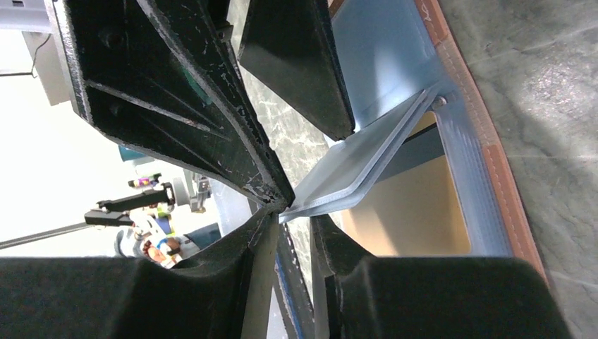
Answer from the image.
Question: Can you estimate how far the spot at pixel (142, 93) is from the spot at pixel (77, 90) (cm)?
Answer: About 2 cm.

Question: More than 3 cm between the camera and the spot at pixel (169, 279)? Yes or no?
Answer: Yes.

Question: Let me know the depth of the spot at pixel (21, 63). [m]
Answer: The spot at pixel (21, 63) sits about 2.71 m away.

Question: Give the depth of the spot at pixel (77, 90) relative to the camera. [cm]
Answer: Estimated at 10 cm.

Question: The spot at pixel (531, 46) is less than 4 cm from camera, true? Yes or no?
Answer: No.

